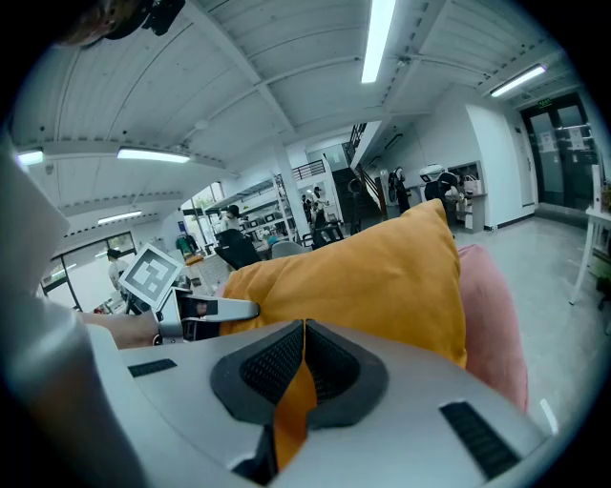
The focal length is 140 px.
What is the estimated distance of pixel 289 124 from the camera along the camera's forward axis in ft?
6.99

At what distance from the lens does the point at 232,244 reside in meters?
1.37

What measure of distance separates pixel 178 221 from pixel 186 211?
0.85 metres

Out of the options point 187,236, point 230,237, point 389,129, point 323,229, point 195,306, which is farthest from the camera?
point 187,236

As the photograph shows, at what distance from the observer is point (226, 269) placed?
3197 mm

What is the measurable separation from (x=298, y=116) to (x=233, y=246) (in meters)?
2.71

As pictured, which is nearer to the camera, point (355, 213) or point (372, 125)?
point (355, 213)

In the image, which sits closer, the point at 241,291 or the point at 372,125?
the point at 241,291

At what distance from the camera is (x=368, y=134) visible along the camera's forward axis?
336.5cm

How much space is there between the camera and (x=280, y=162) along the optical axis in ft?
9.32

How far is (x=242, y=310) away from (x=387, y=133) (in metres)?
5.45

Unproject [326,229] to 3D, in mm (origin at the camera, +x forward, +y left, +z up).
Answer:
(1520, -228, 221)

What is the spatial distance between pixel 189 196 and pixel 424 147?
6668 millimetres

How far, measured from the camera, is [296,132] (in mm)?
2559

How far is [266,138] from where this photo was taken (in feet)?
8.79

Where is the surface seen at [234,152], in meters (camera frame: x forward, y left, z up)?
(2.758, 1.648, 2.269)

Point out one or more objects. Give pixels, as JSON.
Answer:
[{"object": "pillow", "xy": [372, 275]}]

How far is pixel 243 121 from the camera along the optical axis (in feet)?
6.18
